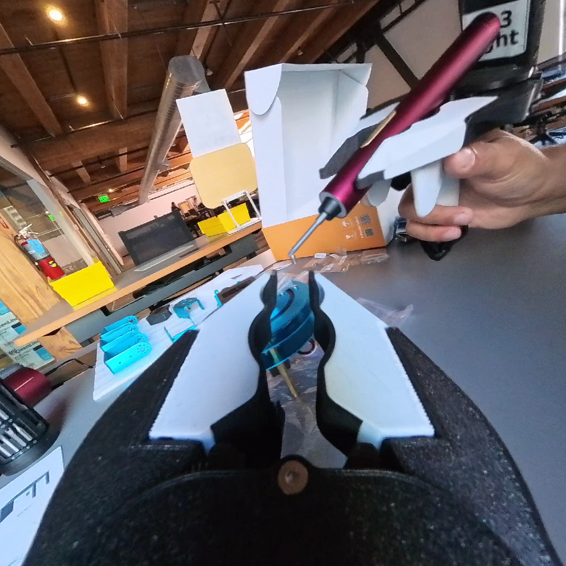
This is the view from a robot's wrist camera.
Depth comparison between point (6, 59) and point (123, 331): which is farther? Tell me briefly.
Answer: Ranking point (6, 59) and point (123, 331) by depth, the farther comes out as point (6, 59).
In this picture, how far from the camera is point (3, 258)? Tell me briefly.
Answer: Along the camera's viewing axis, point (3, 258) is 2.050 m out.
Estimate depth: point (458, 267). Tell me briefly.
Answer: Looking through the camera, point (458, 267) is about 0.331 m away.
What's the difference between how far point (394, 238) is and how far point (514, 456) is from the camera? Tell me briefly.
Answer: Point (394, 238) sits deeper in the scene than point (514, 456), by 0.367 m.
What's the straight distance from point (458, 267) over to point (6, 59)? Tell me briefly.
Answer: The straight-line distance between point (458, 267) and point (6, 59) is 5.287 m.
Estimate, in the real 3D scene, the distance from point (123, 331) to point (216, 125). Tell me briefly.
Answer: From point (123, 331) to point (216, 125) it is 1.107 m.
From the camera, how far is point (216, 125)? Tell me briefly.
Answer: The estimated depth of point (216, 125) from the camera is 1.319 m.
